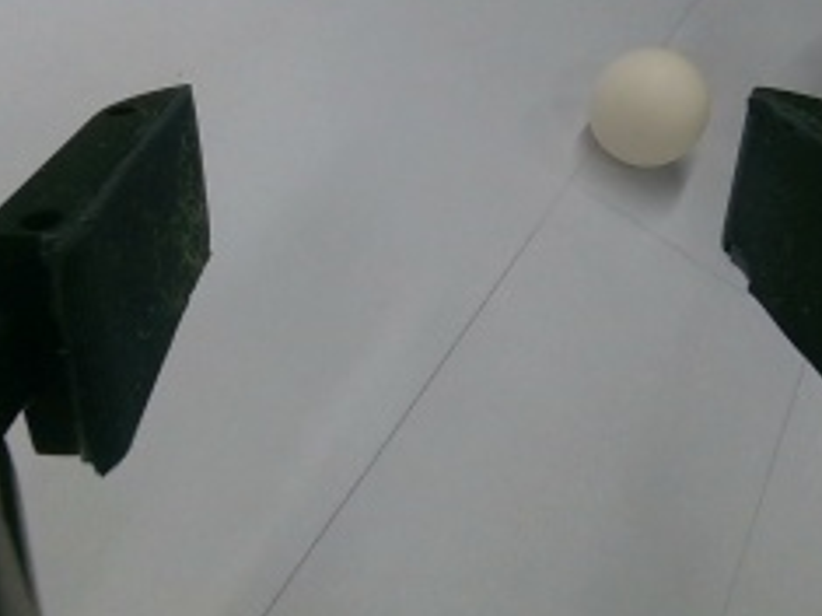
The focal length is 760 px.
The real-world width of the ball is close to 3.8 cm.
